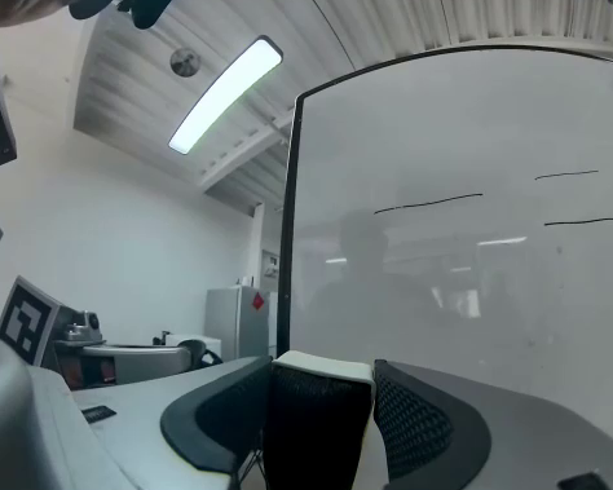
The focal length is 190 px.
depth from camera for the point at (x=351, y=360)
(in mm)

Its depth is about 196 mm.

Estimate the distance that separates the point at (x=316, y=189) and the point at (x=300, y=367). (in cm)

It's about 26.4 cm.

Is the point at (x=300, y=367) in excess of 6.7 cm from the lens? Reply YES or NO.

YES

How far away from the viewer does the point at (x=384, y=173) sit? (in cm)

Roughly 25.1 cm from the viewpoint.

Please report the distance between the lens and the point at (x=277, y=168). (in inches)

103.1 in or so.

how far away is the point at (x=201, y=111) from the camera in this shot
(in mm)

1275 mm.

